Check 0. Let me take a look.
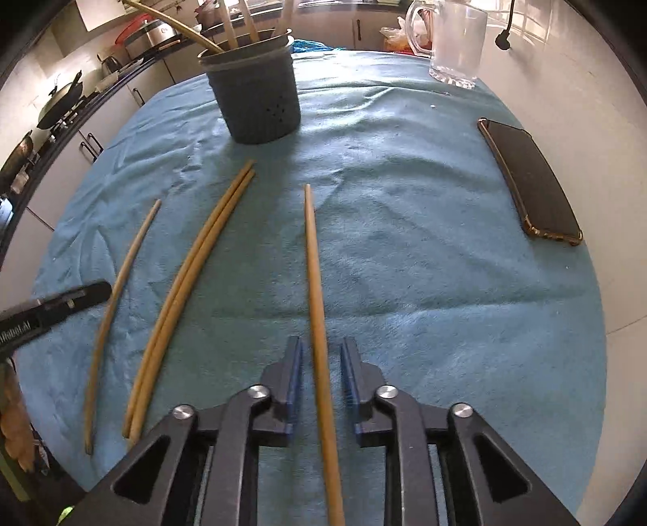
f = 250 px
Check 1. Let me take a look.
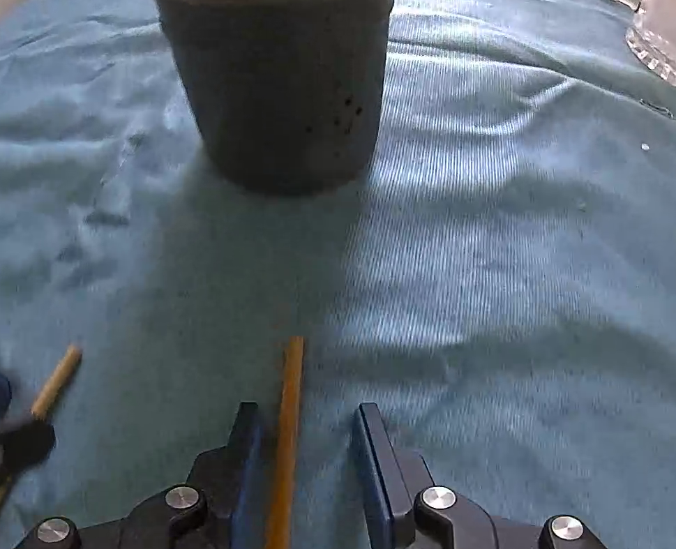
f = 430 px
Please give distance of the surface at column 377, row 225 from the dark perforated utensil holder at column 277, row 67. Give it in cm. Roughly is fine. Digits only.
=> 7
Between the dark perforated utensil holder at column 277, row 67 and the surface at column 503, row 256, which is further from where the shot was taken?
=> surface at column 503, row 256
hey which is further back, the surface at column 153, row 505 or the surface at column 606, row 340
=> surface at column 606, row 340
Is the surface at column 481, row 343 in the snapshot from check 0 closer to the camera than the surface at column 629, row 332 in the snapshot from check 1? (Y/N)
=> Y.
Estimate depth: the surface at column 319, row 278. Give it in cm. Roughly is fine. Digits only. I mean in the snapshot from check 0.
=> 14
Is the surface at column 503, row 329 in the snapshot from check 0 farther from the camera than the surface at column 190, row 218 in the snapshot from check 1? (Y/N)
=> N.
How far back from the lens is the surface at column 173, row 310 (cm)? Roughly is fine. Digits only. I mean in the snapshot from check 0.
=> 14
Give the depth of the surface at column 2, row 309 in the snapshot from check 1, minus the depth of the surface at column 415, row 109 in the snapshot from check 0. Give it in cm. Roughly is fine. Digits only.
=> -7
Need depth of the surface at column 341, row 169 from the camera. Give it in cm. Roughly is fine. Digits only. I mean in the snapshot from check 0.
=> 18
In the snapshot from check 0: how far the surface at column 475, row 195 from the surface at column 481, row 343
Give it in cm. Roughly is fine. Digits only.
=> 12
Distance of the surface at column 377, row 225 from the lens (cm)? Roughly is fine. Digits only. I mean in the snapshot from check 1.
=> 16
